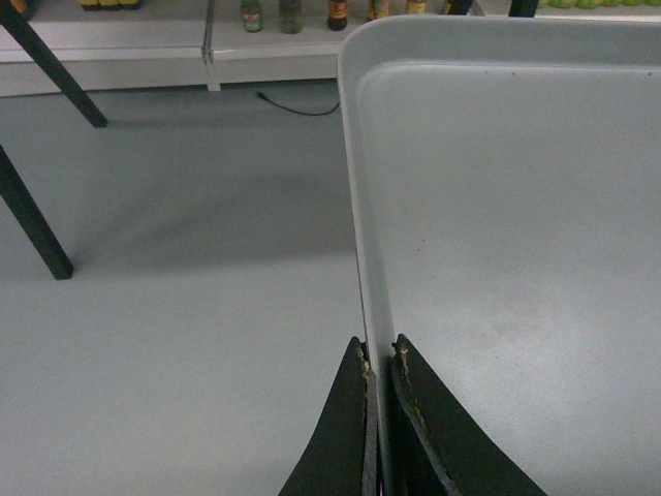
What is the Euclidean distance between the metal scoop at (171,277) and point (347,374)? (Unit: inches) I can't tell, because I don't see any metal scoop.
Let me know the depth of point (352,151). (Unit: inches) 5.2 inches
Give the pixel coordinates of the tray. (516,207)
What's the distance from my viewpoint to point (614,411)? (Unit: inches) 4.0 inches
